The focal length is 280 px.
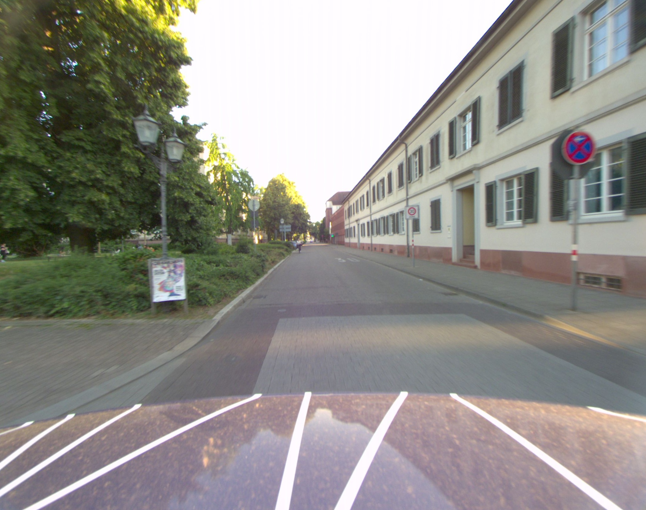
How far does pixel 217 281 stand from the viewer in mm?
8957

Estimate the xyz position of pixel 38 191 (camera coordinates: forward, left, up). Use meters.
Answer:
(9.73, 10.31, 2.30)

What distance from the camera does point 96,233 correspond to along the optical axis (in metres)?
12.9

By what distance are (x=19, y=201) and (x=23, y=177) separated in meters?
1.00

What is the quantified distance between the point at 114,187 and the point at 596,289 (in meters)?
15.5

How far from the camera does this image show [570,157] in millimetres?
5251

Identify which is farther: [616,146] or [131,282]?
[131,282]

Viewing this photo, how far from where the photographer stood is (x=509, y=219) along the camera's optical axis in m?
10.4

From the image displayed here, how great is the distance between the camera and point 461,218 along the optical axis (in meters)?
13.3

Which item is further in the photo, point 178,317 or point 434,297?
point 434,297

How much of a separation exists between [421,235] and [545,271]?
9.15 metres

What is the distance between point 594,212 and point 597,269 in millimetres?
1610

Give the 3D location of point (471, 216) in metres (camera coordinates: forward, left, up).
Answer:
(13.34, -6.74, 1.76)

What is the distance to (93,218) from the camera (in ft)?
33.9

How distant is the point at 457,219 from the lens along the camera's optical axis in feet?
43.9

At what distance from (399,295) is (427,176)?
10.1 meters

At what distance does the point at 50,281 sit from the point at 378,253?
22.0m

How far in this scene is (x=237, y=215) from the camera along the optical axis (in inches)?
1763

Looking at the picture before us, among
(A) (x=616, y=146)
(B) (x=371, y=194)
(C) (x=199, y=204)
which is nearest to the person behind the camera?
(A) (x=616, y=146)

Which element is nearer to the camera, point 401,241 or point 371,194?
point 401,241

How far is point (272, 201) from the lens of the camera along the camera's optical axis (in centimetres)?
5056

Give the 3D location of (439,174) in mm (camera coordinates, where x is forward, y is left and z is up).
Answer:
(14833, -5927, 4130)

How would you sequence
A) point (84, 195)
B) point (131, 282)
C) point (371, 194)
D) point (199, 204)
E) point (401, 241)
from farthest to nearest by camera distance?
point (371, 194) > point (401, 241) > point (199, 204) > point (84, 195) > point (131, 282)
